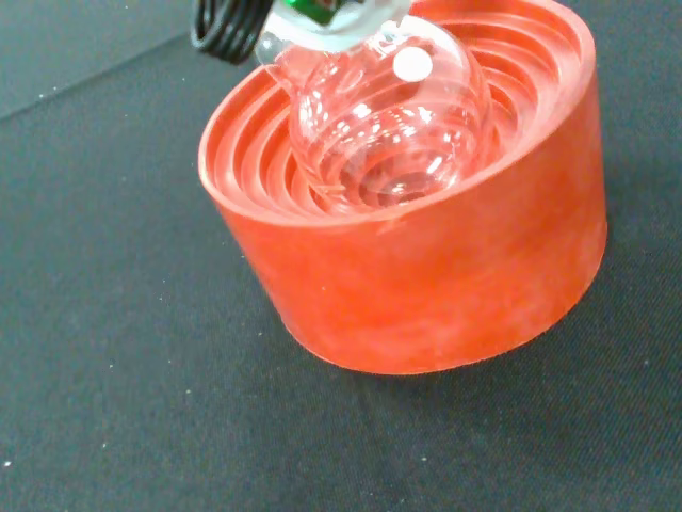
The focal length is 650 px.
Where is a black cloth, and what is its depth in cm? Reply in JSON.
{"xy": [160, 392], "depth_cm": 17.9}
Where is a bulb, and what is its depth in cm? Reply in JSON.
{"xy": [391, 125], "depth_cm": 15.6}
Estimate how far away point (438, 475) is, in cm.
13.8
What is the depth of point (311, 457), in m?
0.150
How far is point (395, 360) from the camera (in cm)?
15.4
